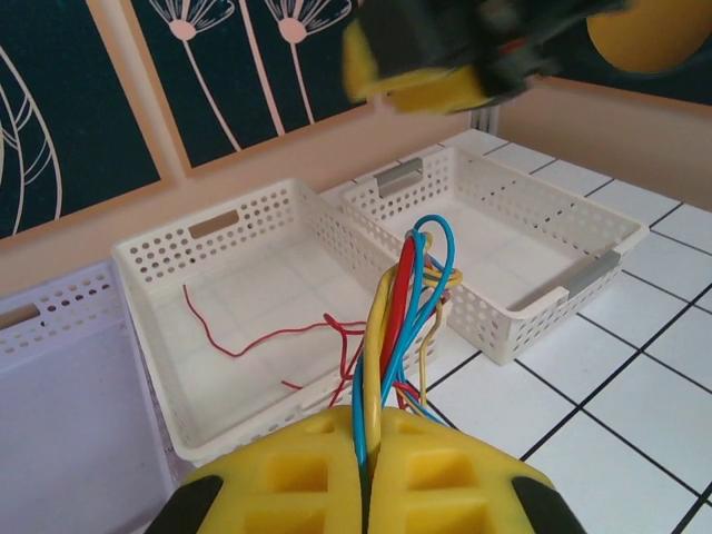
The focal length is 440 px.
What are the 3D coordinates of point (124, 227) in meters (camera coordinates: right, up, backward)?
(-0.308, 0.056, -0.585)

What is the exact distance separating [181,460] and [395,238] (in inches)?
11.49

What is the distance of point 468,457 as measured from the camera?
0.070m

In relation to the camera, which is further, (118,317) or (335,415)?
(118,317)

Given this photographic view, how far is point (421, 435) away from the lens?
0.077 m

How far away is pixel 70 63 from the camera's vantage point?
0.473 meters

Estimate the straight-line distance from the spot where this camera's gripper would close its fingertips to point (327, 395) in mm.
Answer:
269

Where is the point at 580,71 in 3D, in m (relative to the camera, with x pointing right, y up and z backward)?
(0.370, 0.323, -0.712)

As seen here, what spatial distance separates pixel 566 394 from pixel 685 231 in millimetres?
327

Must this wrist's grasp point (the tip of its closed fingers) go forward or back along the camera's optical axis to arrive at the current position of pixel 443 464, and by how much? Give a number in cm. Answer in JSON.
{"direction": "back", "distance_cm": 2.1}

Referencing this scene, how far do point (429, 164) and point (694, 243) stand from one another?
0.348 meters

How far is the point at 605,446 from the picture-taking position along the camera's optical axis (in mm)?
362

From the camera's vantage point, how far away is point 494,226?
61.1 centimetres

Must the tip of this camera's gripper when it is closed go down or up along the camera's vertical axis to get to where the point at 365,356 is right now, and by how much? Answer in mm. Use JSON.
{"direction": "up", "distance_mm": 17}

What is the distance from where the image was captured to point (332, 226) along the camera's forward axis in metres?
0.556

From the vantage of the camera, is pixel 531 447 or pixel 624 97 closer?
pixel 531 447

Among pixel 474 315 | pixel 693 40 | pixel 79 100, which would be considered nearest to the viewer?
pixel 474 315

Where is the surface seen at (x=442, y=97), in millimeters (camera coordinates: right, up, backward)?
(58, 112, -286)

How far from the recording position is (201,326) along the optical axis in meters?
0.517

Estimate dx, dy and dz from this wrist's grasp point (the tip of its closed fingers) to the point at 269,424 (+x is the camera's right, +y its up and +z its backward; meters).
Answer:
(-0.065, -0.083, -0.239)

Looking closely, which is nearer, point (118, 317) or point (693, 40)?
point (118, 317)

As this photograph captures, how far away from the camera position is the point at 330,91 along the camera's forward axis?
2.224 ft

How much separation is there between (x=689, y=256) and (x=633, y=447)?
0.293 m

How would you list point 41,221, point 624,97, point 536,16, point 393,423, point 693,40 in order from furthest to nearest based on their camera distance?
1. point 624,97
2. point 693,40
3. point 41,221
4. point 536,16
5. point 393,423

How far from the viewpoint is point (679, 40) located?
0.592m

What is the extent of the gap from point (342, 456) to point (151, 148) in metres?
0.585

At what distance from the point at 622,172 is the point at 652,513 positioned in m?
0.572
